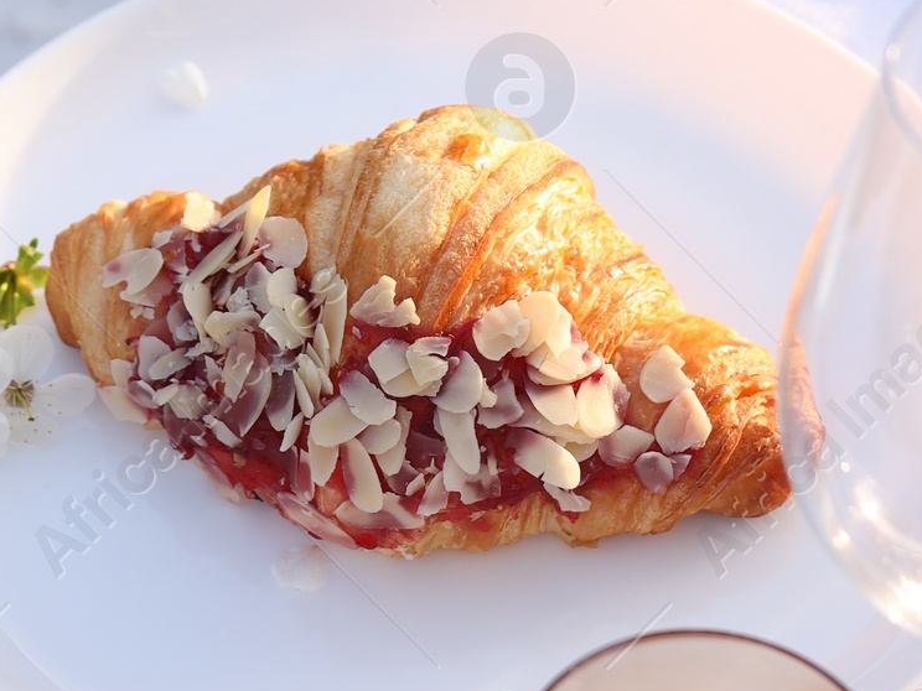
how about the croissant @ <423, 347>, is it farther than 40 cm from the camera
yes

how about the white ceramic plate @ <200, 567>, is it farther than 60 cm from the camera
yes

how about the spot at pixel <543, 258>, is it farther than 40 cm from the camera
yes

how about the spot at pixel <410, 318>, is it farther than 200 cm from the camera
no

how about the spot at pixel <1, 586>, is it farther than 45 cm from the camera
yes

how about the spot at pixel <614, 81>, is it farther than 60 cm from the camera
yes

